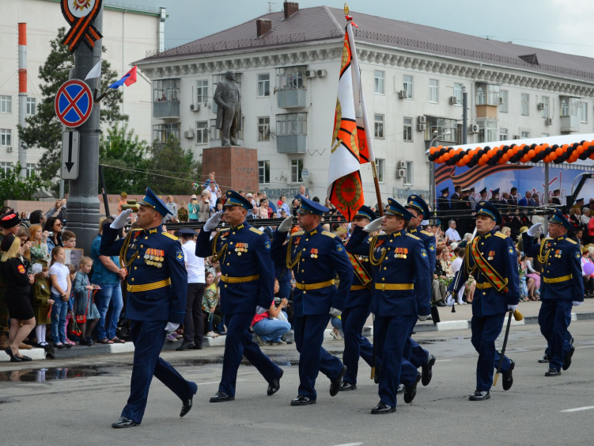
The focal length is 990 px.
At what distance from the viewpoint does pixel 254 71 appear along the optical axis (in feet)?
192

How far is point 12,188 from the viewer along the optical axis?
52.3m

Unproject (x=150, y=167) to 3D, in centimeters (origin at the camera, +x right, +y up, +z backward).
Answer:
(-879, 333, -5916)

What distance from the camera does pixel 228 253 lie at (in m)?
9.91

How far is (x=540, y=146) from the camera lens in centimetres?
2558

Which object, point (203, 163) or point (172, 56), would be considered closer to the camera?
point (203, 163)

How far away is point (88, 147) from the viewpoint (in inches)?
590

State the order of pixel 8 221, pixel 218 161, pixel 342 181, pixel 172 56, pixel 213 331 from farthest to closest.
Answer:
1. pixel 172 56
2. pixel 218 161
3. pixel 213 331
4. pixel 8 221
5. pixel 342 181

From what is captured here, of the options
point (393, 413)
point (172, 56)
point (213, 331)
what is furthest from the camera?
point (172, 56)

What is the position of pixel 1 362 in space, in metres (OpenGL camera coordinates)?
(-4.01, -1.89, -13.33)

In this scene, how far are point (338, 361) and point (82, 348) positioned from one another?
5640 mm

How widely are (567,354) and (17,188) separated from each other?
145 ft

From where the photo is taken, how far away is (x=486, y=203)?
10310mm

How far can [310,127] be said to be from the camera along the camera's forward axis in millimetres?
56673

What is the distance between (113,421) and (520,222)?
2366 centimetres

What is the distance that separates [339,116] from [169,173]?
46541 millimetres

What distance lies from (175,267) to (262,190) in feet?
163

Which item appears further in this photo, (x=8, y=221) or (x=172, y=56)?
(x=172, y=56)

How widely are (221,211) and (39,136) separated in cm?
5650

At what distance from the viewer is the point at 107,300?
1476cm

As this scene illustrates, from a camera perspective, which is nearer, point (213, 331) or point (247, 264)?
point (247, 264)

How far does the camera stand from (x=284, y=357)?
14.2 meters

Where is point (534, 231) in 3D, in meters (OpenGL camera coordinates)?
(2.94, -0.11, -12.29)
